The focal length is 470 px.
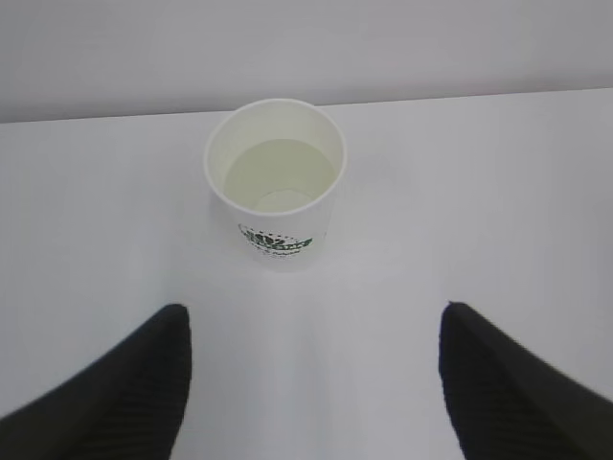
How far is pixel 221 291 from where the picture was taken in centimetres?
36.4

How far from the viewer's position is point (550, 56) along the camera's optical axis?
1.442 ft

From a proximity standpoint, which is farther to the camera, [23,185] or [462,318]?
[23,185]

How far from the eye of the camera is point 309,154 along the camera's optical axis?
337mm

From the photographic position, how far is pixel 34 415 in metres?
0.072

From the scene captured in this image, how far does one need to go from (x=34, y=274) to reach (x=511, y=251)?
0.378 m

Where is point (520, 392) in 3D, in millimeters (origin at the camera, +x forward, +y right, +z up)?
(79, 36, -30)

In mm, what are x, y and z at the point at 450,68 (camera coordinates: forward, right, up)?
(449, 136, 138)

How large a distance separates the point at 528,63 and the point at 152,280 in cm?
38.9

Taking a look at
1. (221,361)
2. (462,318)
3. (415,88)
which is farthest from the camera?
(415,88)

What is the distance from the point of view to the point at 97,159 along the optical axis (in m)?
0.441

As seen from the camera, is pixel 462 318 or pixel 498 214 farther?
pixel 498 214

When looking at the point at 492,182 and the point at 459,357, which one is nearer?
the point at 459,357

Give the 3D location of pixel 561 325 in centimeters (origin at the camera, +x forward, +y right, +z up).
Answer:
(33.6, 18.0, -7.8)

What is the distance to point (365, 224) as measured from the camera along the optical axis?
0.389 meters

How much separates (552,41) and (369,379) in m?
0.334

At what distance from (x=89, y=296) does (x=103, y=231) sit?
0.058m

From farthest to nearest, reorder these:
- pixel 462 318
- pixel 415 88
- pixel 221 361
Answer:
pixel 415 88 → pixel 221 361 → pixel 462 318

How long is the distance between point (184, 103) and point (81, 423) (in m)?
0.441

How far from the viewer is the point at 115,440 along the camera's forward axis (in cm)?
7.8

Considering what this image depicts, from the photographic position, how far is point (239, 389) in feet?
1.066

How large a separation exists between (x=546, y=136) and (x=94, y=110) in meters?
0.436

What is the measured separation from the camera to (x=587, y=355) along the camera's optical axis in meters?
0.325
